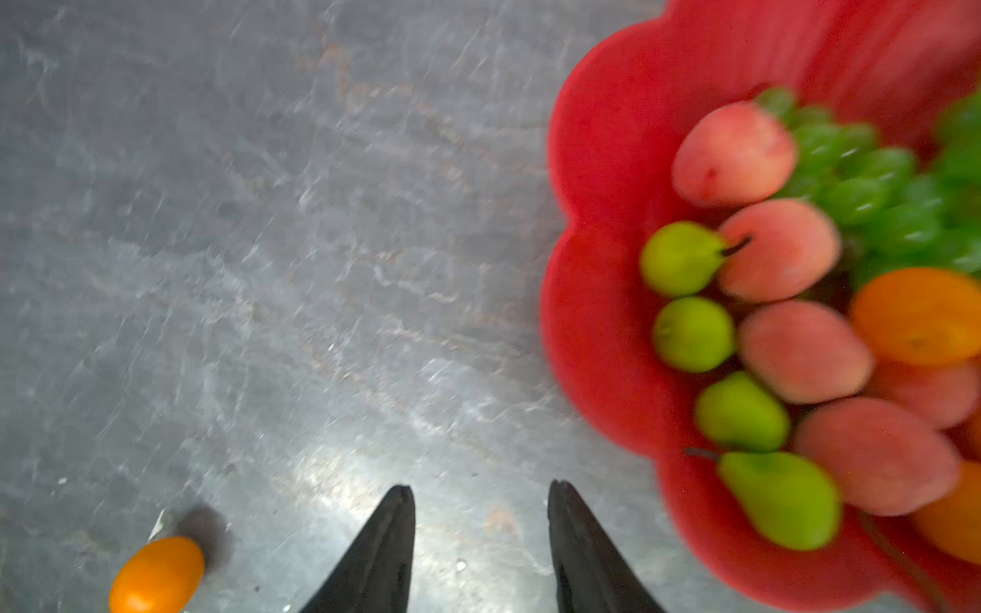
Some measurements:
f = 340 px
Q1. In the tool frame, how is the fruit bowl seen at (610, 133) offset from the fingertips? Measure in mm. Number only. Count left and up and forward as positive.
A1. -56, 83, 106

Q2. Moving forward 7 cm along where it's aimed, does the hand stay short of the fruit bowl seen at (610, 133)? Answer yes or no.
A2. yes

